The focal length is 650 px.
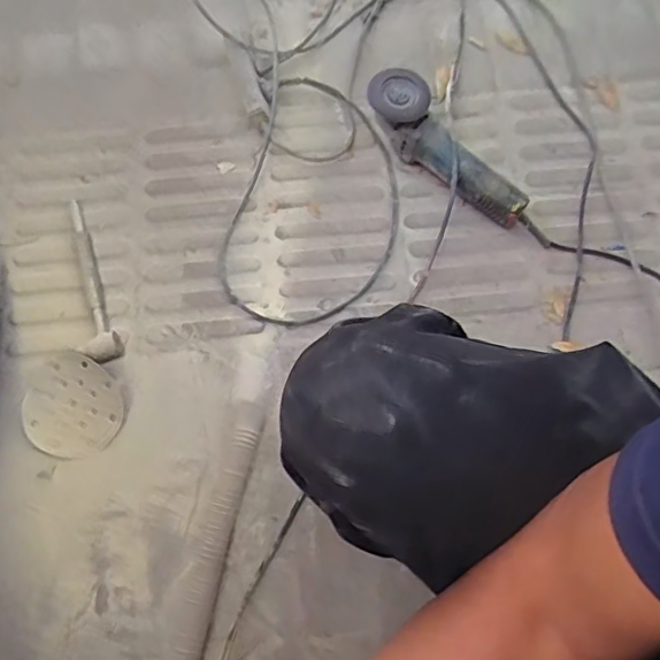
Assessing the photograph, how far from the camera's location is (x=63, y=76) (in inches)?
44.74

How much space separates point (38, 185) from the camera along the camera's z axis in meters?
1.047

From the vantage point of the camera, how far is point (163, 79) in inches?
42.93

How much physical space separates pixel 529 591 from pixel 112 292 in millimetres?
778

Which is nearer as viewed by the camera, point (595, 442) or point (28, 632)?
point (595, 442)

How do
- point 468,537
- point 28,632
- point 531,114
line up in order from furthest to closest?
1. point 531,114
2. point 28,632
3. point 468,537

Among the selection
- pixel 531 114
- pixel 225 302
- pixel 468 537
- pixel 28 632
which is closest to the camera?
pixel 468 537

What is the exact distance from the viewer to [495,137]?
1065mm

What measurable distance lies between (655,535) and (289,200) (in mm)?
817

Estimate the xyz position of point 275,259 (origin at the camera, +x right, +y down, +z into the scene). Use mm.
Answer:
(-84, -109, 991)

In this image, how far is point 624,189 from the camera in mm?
1021

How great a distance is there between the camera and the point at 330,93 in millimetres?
1095

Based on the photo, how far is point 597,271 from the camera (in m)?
0.978

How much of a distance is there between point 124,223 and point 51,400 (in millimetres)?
295

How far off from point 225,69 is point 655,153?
71.6 cm

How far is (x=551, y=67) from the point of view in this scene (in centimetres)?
109.9

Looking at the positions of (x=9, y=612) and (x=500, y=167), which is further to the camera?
(x=500, y=167)

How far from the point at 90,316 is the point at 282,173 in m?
0.374

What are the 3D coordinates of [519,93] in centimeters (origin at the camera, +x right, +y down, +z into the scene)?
(32.0, -40.0, 109.3)

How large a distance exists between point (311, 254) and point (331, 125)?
235 mm

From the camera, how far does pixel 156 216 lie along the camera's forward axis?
102.2 centimetres

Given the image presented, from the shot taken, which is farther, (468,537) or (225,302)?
(225,302)

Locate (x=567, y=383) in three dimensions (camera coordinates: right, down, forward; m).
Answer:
(0.149, 0.033, 0.404)
